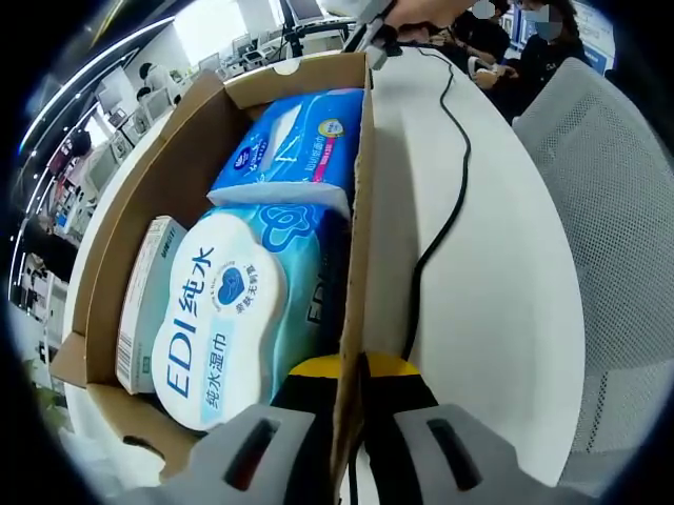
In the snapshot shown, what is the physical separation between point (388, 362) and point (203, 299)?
0.281ft

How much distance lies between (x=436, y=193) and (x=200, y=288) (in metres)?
0.17

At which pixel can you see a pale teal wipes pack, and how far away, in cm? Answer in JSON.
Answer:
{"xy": [226, 316], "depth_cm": 7.8}

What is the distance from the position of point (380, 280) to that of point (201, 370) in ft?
0.37

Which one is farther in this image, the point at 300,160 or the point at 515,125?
the point at 515,125

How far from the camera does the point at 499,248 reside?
135mm

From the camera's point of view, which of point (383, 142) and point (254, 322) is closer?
point (254, 322)

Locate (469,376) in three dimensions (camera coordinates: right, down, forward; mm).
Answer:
(71, 71, 105)

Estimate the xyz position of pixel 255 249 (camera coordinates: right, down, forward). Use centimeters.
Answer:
(-4.0, -0.3, 8.9)

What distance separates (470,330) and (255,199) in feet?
0.49

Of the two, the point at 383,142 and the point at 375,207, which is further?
the point at 383,142

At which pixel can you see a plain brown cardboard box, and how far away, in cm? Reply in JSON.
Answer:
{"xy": [190, 147], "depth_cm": 13.5}

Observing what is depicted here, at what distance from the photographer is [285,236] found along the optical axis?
3.95 inches

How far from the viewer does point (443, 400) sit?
0.10m

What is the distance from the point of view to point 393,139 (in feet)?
0.65

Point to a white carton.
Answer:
(142, 299)

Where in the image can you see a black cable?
(454,215)

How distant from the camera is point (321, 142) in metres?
0.12

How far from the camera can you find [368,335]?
12.5 cm

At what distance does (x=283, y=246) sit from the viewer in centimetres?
9.8

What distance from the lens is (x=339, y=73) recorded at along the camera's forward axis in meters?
0.15
